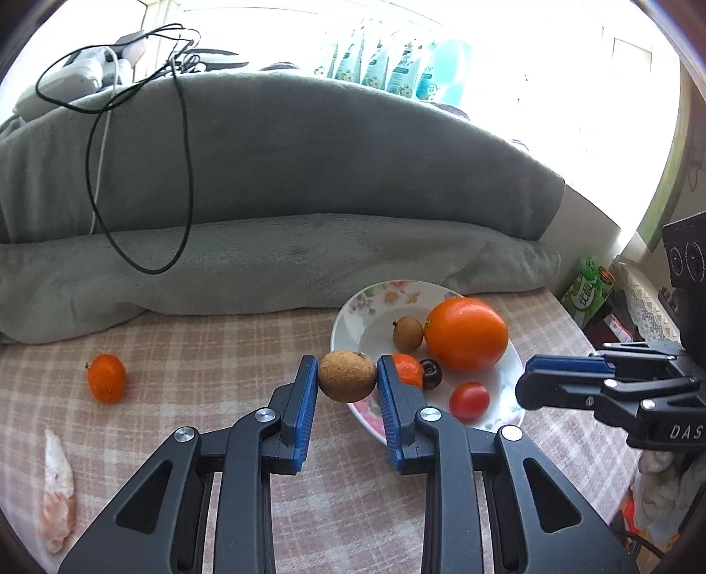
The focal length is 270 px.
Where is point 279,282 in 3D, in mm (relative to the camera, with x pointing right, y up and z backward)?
(-58, 10, -224)

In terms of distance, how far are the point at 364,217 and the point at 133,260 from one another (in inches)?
8.45

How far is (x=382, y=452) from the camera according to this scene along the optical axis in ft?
0.554

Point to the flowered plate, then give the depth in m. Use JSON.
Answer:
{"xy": [353, 309], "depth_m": 0.224}

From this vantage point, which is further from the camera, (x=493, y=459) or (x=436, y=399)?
(x=436, y=399)

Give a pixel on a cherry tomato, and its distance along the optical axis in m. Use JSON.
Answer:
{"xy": [469, 401], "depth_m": 0.179}

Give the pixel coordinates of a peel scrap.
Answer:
(56, 490)

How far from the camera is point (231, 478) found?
0.052 meters

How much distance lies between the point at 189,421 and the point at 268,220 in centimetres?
17.3

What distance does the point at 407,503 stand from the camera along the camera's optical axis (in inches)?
5.56

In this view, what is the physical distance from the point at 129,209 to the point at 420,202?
291 millimetres

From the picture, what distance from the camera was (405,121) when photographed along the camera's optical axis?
0.208 m

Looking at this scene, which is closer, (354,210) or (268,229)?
(268,229)

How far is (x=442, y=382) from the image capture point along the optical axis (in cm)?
21.6

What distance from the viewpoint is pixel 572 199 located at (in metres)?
0.364

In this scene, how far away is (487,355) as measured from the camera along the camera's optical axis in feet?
0.634

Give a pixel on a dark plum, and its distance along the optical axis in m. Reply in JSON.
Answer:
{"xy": [431, 373], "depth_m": 0.195}

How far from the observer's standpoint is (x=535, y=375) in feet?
0.352

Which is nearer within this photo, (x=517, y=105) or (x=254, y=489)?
(x=254, y=489)

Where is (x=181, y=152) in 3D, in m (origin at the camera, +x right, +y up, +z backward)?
(-0.132, 0.112, -0.164)

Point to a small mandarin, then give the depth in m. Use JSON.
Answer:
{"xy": [408, 369], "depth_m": 0.174}

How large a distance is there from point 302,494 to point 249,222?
21.1cm

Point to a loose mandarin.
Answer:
(106, 379)
